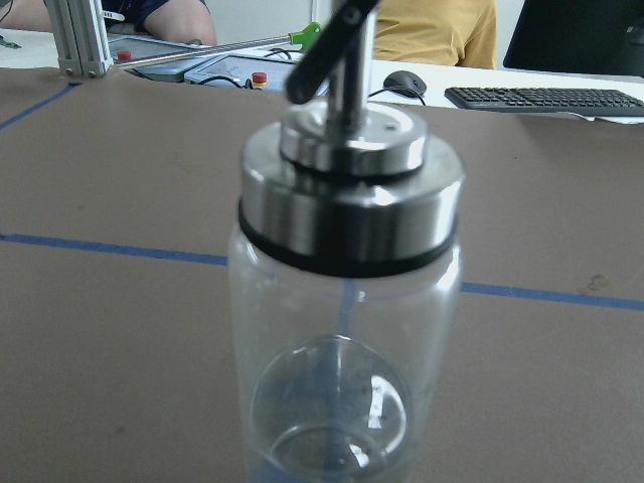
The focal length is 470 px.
- Could you work out the distance between the surface at (556, 304) and the surface at (583, 37) (cm)?
- 57.3 centimetres
- Give me the depth of the surface at (125, 78). Give it in cm.
- 67.2 centimetres
- Answer this for the image: the surface at (556, 304) closer to the camera than the surface at (42, 361)? Write 1 for yes and 0 for no.
- 0
